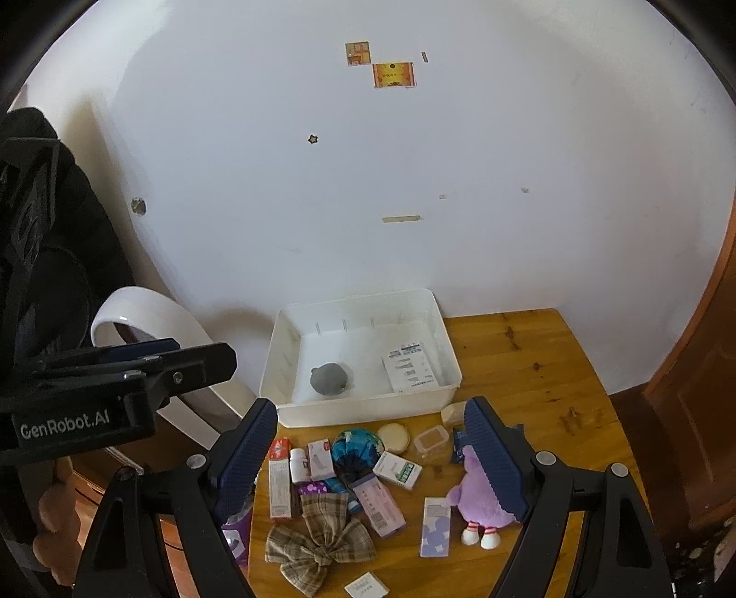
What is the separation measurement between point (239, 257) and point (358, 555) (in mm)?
523

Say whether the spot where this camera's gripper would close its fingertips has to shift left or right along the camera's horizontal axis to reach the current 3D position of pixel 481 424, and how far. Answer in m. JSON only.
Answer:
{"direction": "right", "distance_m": 0.042}

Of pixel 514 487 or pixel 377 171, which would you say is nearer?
pixel 514 487

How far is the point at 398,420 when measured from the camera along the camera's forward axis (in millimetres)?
436

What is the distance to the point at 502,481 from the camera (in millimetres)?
73

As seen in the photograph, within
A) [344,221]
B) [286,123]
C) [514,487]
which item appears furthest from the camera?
[344,221]

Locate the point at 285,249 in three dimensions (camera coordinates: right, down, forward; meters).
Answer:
(-0.143, -0.129, 0.478)

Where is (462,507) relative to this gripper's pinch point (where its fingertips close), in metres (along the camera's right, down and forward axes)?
(0.117, 0.193, 0.152)

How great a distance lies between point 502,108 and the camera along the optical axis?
310mm

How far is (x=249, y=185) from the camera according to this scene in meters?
0.393

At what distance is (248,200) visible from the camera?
1.349 ft

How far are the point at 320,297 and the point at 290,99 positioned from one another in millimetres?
369

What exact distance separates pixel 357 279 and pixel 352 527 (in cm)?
41.6

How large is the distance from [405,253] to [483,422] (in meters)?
0.426

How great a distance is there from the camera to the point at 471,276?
0.521 meters

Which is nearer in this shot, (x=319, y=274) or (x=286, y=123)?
(x=286, y=123)

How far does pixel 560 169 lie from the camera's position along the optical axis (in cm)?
36.1

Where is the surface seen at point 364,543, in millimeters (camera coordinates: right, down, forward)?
(-3, 288, 286)

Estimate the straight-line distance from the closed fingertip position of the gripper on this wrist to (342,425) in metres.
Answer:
0.341

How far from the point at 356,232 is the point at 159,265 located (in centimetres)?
43.1

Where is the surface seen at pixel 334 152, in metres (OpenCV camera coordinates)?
(-0.048, -0.254, 0.368)

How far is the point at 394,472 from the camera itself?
13.72 inches

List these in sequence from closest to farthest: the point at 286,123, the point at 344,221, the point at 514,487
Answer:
the point at 514,487 < the point at 286,123 < the point at 344,221

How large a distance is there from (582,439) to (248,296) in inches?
27.06

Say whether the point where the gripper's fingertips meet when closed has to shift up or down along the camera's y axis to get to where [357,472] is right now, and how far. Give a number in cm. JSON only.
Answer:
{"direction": "down", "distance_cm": 17.8}

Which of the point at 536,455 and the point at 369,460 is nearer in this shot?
the point at 536,455

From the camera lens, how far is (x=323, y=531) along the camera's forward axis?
301mm
